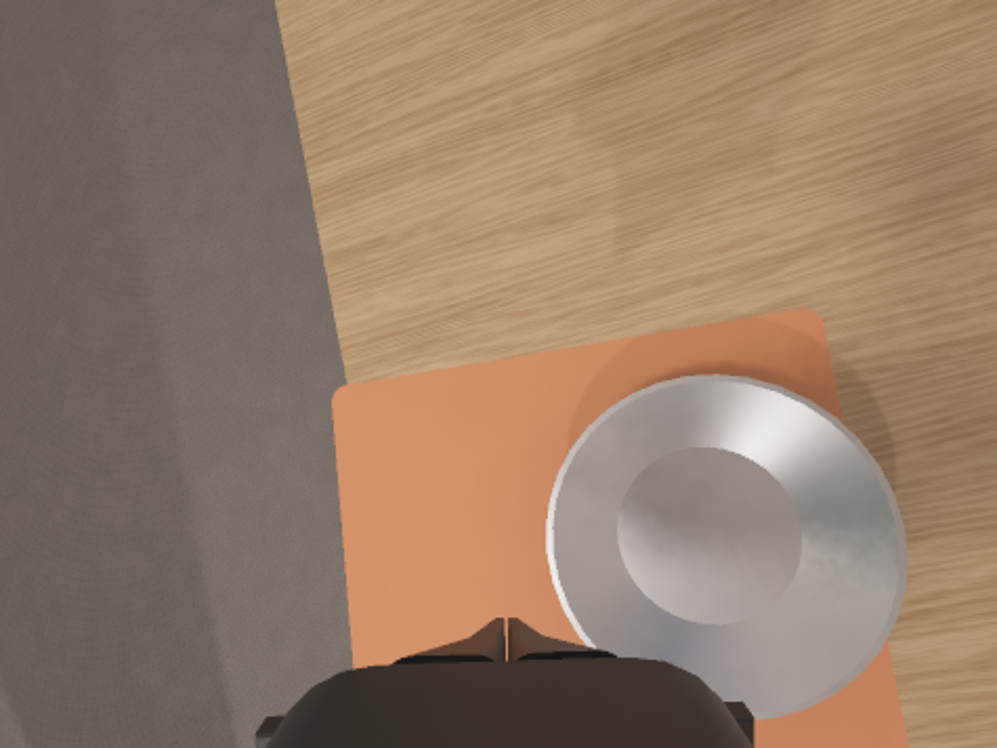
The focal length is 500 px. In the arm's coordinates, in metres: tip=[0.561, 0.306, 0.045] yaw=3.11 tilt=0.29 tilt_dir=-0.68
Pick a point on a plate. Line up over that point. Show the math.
Plate: pixel (729, 541)
Going straight down, the gripper lands at: (550, 570)
Offset right in the picture ≈ 0.085 m
Offset up in the picture ≈ 0.012 m
Picture right, in the arm's axes = (cos(yaw), sin(yaw)) = (cos(3.11), sin(3.11)) = (-1.000, 0.032)
Picture up, in the arm's axes = (-sin(yaw), cos(yaw)) = (-0.032, -1.000)
Move = offset right · picture right + offset up · picture up = 0.085 · (-1.000, 0.032) + 0.012 · (-0.032, -1.000) = (-0.085, -0.009) m
New position = tip + move = (0.561, 0.306) + (-0.085, -0.009) = (0.476, 0.297) m
Distance to move = √((-0.085)² + (-0.009)²) = 0.085 m
Already lined up (within 0.02 m)? 0.085 ≥ 0.02, so no
